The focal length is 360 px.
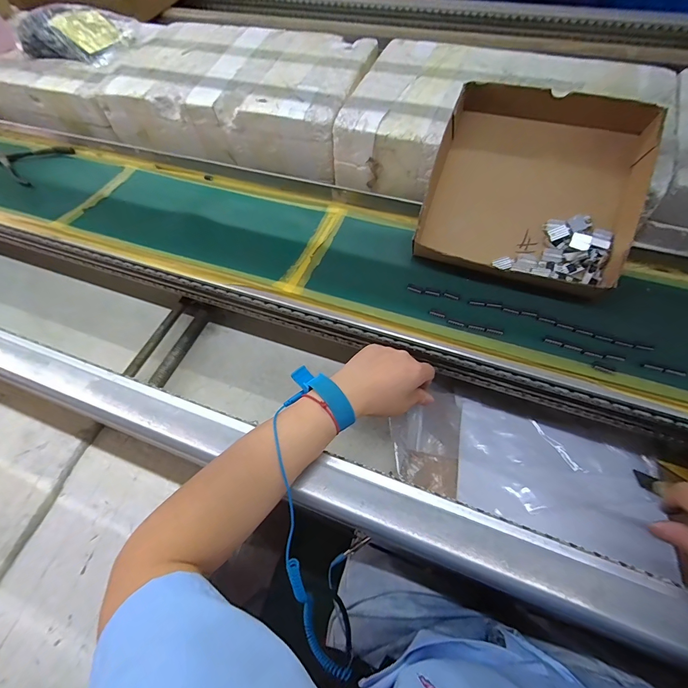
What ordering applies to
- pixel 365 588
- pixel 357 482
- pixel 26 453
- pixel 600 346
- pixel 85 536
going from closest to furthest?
pixel 357 482 < pixel 600 346 < pixel 365 588 < pixel 85 536 < pixel 26 453

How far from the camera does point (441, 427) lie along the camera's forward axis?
0.452 meters

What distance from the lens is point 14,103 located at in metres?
0.763

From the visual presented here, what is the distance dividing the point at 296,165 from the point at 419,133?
0.749 feet

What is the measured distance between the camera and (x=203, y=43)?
27.92 inches

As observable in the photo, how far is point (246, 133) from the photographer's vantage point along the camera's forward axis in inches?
24.01

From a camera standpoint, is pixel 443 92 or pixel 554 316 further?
pixel 443 92

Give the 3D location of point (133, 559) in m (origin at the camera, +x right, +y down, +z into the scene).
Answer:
(-0.144, 0.148, 0.242)

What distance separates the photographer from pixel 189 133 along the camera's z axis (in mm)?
650

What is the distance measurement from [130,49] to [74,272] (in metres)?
0.474

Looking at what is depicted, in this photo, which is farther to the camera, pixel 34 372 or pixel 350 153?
pixel 350 153

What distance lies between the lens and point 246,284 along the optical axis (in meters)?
0.455

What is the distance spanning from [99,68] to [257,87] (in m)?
0.360

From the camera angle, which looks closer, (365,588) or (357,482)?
(357,482)

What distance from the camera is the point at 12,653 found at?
45.8 centimetres

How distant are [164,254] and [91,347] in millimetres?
208

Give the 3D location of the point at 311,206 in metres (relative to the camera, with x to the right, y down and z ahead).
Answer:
(-0.049, -0.207, 0.542)

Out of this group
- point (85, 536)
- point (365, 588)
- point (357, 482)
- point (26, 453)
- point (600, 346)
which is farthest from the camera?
point (26, 453)

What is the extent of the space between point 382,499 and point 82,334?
54.1 cm

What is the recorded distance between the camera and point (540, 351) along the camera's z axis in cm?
38.8

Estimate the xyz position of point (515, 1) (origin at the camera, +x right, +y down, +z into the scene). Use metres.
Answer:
(0.583, -1.164, 1.236)

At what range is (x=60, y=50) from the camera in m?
0.727

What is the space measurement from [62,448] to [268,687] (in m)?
0.611
